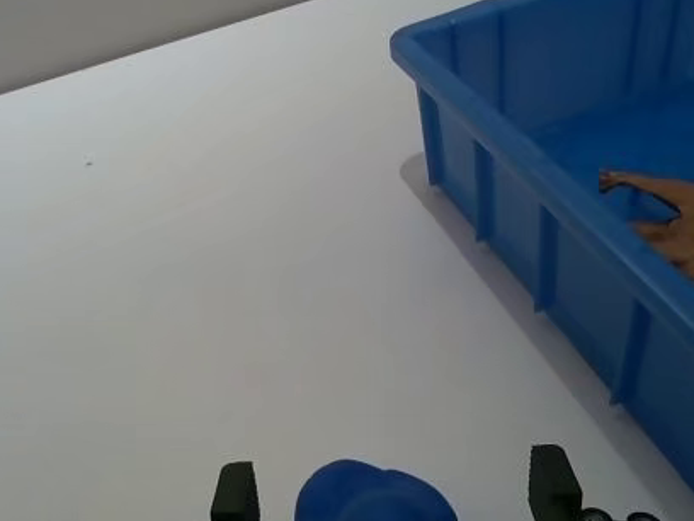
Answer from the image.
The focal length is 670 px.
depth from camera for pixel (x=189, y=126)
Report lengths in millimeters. 389mm.
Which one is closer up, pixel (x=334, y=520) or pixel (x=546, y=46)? Pixel (x=334, y=520).
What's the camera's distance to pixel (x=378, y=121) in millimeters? 366mm.
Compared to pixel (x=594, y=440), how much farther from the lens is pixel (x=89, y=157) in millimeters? 170mm.
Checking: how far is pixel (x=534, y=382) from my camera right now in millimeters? 228mm.
